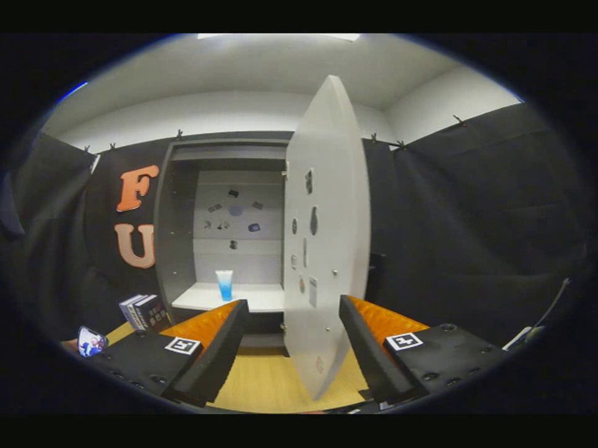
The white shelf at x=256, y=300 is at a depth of 66.5 centimeters.
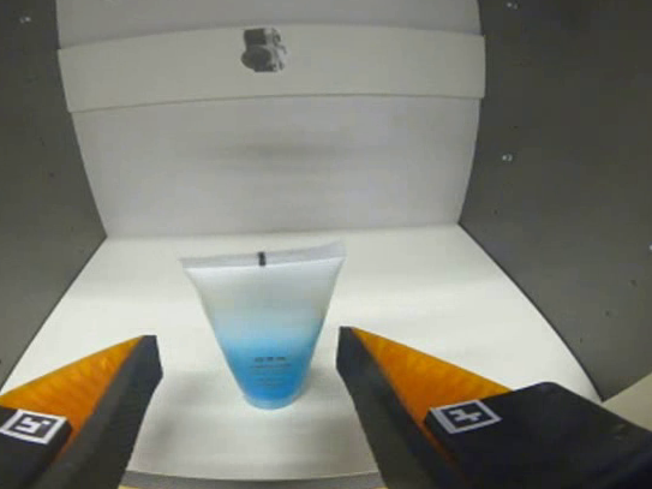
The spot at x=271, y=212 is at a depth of 38.0 centimeters.
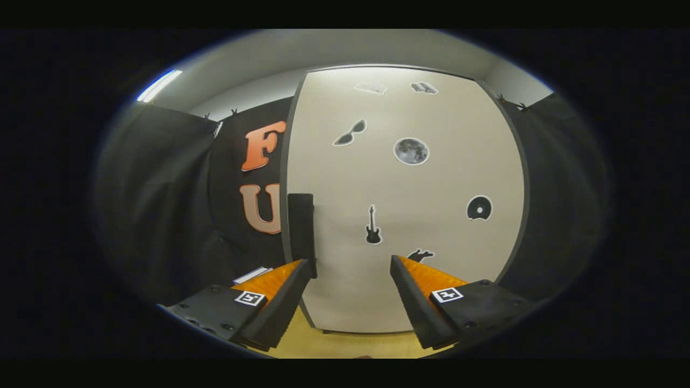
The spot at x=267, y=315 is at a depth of 6.1 centimeters.
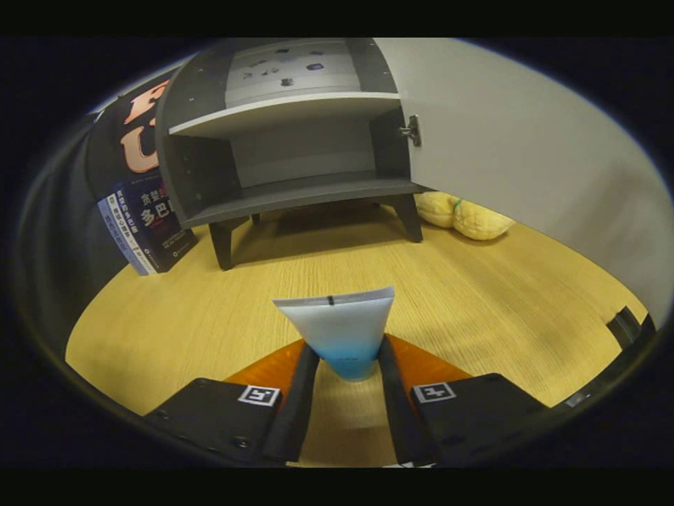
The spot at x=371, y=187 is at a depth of 38.7 centimeters.
